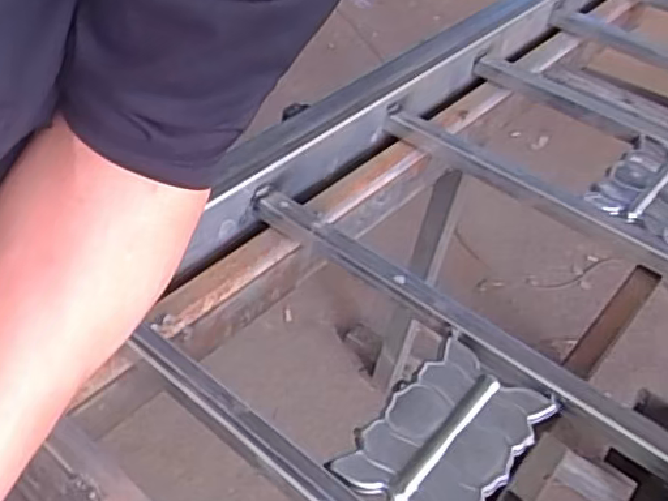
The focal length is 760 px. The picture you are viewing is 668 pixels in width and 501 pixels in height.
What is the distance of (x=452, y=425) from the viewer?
46.9cm

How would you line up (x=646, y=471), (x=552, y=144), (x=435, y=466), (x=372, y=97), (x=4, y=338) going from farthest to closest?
(x=552, y=144)
(x=372, y=97)
(x=646, y=471)
(x=435, y=466)
(x=4, y=338)

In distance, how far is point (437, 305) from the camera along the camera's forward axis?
53.9 centimetres

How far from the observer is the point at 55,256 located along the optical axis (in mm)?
344

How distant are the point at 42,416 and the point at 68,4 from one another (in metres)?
0.185

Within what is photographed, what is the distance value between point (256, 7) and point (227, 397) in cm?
25.3

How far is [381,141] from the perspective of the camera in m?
0.725

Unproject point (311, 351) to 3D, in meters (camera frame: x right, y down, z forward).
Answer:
(-0.051, 0.218, 1.667)

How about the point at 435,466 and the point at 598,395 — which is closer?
the point at 435,466

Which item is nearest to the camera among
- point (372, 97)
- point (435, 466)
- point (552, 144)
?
point (435, 466)

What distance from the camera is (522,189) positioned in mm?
675

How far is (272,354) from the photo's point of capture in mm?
1643

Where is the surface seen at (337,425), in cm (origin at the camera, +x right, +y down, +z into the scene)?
(0.5, 34.4, 152.4)

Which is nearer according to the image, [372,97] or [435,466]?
[435,466]

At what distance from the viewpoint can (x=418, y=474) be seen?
0.444m

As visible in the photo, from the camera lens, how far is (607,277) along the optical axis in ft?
6.226

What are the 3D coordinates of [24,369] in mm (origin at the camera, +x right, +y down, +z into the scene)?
(-139, 54, 336)

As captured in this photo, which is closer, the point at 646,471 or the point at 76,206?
the point at 76,206

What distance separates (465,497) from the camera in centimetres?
44.2

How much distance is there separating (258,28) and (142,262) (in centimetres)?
13.1

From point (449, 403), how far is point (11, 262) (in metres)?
0.276

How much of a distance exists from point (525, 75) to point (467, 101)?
10.2cm

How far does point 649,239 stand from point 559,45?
38.1 cm
